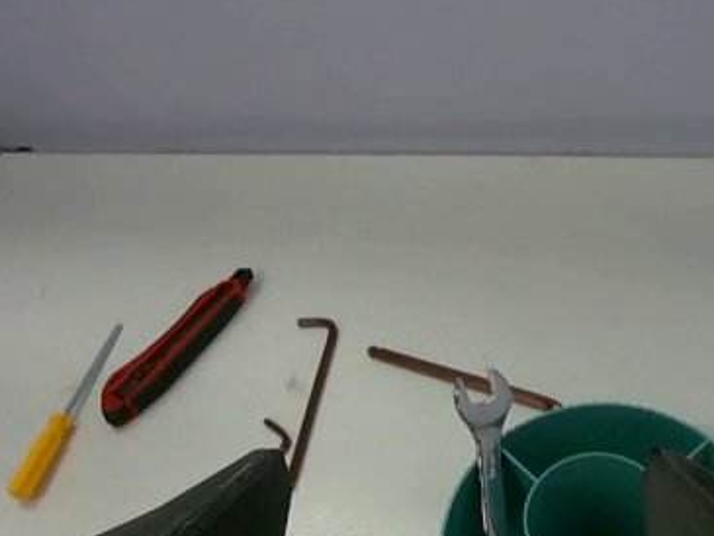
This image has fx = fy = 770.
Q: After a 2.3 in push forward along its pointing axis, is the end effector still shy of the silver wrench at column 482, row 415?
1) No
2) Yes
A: 2
